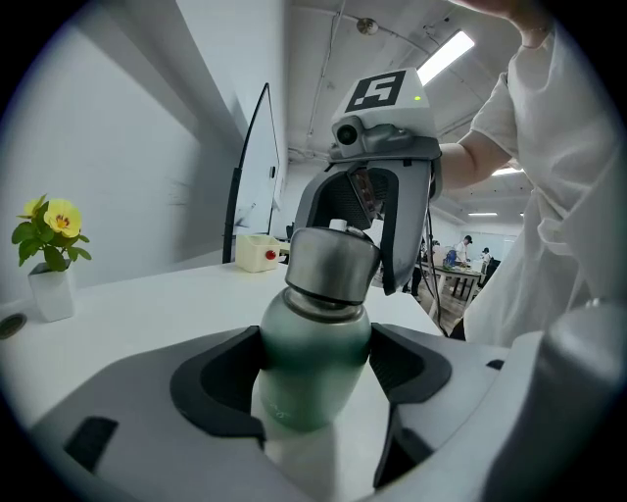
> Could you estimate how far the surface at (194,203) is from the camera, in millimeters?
704 millimeters
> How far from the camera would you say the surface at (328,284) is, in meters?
0.077 meters
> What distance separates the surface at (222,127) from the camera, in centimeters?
67.0 centimeters
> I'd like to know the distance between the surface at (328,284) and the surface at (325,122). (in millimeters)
3766 millimeters
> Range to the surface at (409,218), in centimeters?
7.8 centimeters
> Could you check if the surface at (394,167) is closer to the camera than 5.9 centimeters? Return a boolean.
false
